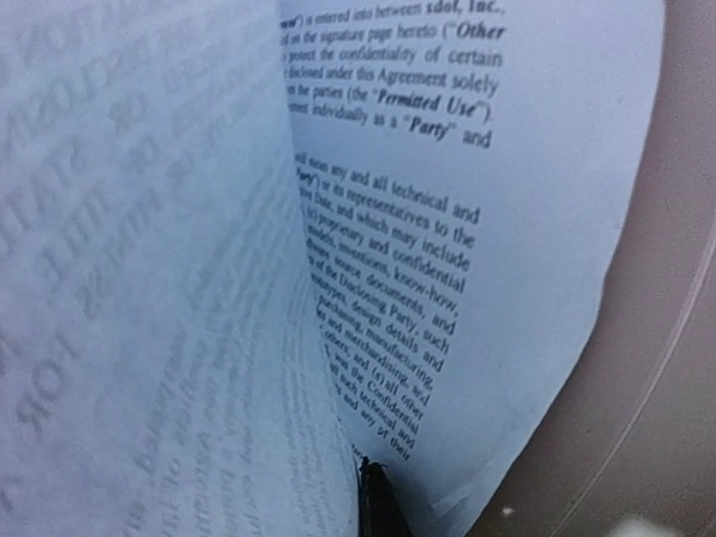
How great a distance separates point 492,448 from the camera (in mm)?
67

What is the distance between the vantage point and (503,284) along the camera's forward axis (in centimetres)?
6.4

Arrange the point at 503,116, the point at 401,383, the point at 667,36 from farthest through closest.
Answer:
the point at 401,383, the point at 503,116, the point at 667,36

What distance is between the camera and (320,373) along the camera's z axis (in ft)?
0.322

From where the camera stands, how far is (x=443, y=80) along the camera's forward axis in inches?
2.56

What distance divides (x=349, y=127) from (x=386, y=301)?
1.48 inches

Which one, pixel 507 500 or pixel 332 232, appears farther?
pixel 332 232

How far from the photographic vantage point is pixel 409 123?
7.2 centimetres

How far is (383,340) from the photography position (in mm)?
88

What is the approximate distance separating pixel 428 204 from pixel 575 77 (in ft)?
0.112

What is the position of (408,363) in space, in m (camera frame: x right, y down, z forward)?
(0.010, 0.019, 0.083)

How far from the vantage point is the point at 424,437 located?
0.266ft

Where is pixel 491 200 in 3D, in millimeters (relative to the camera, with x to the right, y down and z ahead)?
(22, -11, 63)

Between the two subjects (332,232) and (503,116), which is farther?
(332,232)

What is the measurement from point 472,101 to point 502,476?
0.215 ft

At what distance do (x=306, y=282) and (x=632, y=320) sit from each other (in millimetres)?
74

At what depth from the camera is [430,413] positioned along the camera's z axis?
0.260 ft
